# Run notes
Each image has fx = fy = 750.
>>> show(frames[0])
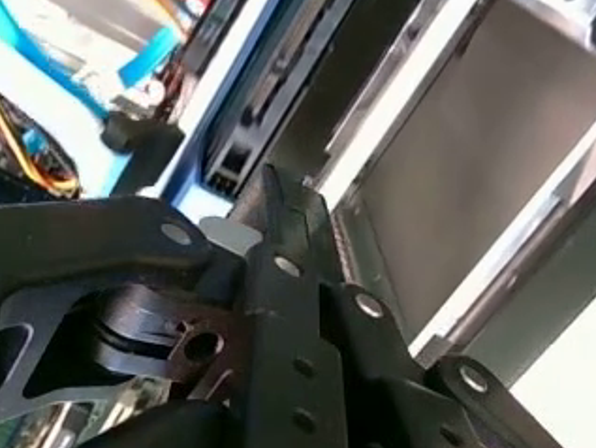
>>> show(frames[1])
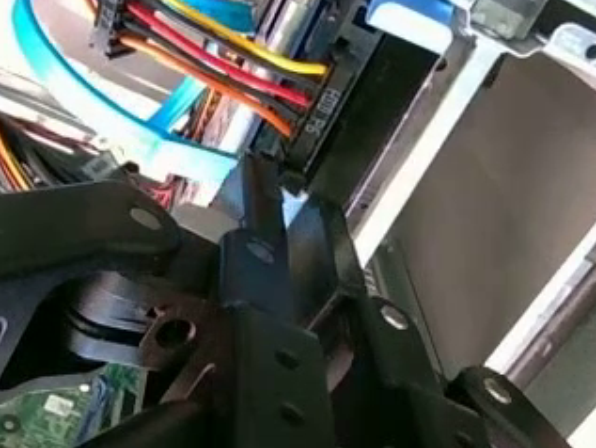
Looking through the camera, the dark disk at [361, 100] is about 0.166 meters away.
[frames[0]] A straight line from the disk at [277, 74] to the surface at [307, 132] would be 0.016 meters long.
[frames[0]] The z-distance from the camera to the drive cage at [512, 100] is 0.251 meters.
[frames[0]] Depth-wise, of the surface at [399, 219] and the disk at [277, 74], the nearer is the disk at [277, 74].
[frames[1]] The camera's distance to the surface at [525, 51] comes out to 0.158 meters.
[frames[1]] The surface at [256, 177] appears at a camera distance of 0.144 meters.
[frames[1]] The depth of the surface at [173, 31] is 0.153 meters.
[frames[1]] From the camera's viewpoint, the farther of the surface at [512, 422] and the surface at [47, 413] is the surface at [47, 413].
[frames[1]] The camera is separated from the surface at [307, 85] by 0.157 meters.
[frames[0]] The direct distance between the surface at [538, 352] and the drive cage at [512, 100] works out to 0.094 meters.
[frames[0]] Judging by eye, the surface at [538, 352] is 0.191 meters from the camera.
